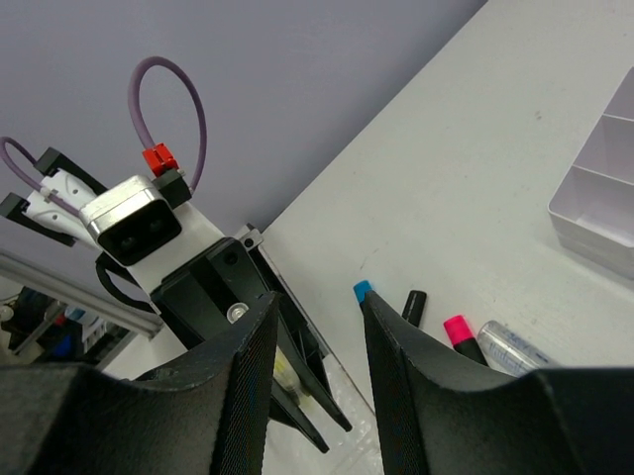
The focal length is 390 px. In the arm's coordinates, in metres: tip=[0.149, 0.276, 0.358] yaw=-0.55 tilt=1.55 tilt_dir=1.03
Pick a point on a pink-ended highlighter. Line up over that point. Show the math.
Pink-ended highlighter: at (463, 340)
Going straight down, the gripper lands at: (523, 447)
Error right in the picture ~ -0.029 m
Error up in the picture ~ 0.112 m
Picture right, in the arm's axes = (cos(yaw), sin(yaw)) = (cos(-0.55), sin(-0.55)) = (0.853, -0.523)
Picture up, in the arm's axes = (-sin(yaw), cos(yaw)) = (0.523, 0.853)
Move = error right * picture right + error up * picture up = -0.029 * (0.853, -0.523) + 0.112 * (0.523, 0.853) = (0.034, 0.111) m
Target = tip + move = (0.149, 0.276) + (0.034, 0.111) = (0.183, 0.387) m
Length of the move = sqrt(0.034**2 + 0.111**2) = 0.116 m
Lined up to begin with (within 0.02 m)? 0.116 >= 0.02, so no
